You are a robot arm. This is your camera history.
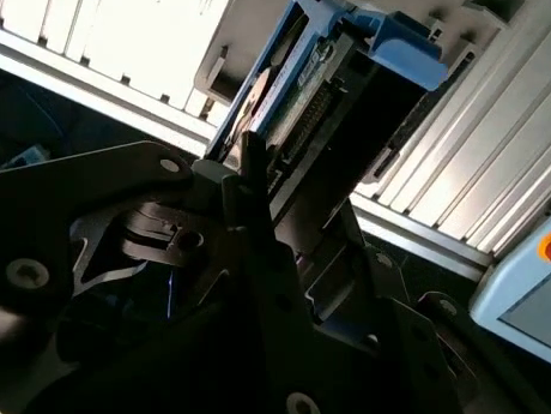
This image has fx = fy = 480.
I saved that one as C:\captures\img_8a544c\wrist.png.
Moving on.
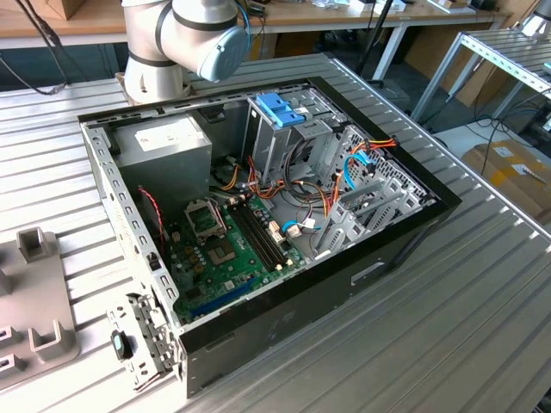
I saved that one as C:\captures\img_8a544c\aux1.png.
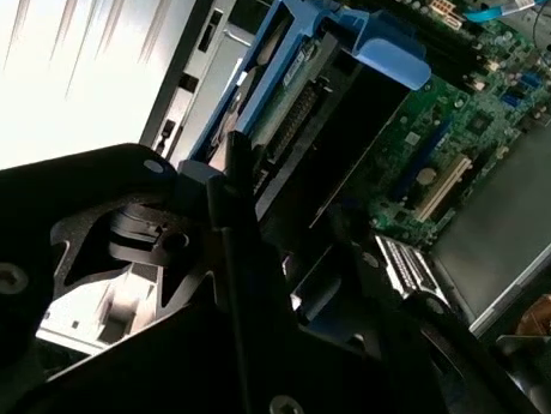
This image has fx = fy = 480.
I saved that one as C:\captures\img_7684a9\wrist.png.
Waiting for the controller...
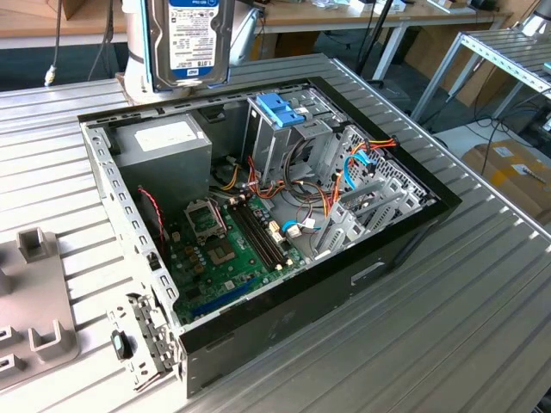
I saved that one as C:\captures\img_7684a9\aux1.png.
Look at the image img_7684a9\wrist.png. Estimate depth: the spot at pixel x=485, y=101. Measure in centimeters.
The depth is 49.2 cm.
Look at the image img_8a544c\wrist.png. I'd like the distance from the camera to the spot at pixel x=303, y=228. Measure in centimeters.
13.4 cm from the camera.
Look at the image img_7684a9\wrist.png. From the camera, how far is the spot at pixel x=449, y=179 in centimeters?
Somewhere near 52.3 cm.
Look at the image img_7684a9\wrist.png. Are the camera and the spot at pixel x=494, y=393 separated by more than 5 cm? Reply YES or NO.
YES
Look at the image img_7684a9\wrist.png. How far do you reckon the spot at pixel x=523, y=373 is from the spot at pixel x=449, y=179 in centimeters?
roughly 33.9 cm
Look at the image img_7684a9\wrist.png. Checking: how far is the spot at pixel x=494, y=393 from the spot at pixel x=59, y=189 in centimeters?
Roughly 10.0 cm.
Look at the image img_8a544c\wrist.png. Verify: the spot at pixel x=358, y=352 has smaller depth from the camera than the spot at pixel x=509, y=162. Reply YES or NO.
YES
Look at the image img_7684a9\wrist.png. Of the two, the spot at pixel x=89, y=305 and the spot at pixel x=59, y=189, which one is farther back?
The spot at pixel x=89, y=305 sits farther back.
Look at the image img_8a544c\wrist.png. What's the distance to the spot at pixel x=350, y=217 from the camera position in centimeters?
The camera is 14.0 cm from the spot at pixel x=350, y=217.
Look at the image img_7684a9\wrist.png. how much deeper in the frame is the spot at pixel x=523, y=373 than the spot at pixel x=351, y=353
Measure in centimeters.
I'd say 58.3 cm.
